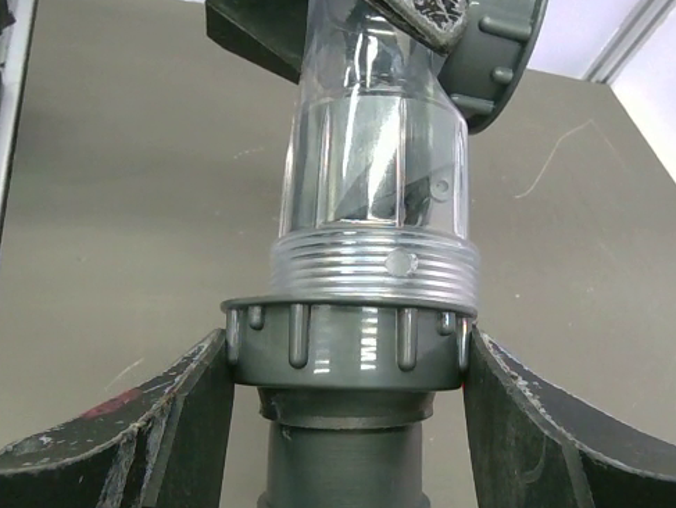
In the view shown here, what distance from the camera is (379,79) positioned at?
13.8 cm

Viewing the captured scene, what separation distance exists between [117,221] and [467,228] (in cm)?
29.8

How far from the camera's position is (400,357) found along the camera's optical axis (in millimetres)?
119

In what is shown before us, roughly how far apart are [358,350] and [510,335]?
1.109 ft

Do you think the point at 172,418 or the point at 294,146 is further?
the point at 294,146

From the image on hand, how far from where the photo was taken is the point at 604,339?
45.8 cm

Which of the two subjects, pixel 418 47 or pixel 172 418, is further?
pixel 418 47

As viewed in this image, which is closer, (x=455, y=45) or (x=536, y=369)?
(x=455, y=45)

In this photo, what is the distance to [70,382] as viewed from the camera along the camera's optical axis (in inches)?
11.97

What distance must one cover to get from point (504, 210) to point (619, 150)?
0.261m

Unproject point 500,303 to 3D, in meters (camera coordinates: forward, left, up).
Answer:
(0.443, -0.135, -0.041)

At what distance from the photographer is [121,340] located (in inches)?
12.87

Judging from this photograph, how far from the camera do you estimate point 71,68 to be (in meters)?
0.449

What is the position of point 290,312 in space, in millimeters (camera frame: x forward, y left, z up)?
(122, 10, -13)

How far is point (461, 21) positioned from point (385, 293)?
7.2 centimetres

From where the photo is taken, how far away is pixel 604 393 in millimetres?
421

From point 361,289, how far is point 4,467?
0.076m

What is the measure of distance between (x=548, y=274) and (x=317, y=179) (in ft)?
1.320

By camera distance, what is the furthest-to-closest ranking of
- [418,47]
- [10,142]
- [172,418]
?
[10,142] > [418,47] > [172,418]

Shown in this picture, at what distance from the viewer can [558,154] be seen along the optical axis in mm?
611

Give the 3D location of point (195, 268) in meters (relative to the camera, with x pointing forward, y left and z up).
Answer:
(0.372, 0.096, -0.010)

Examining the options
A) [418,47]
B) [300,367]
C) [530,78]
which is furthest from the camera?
[530,78]

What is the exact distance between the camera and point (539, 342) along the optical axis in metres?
0.431
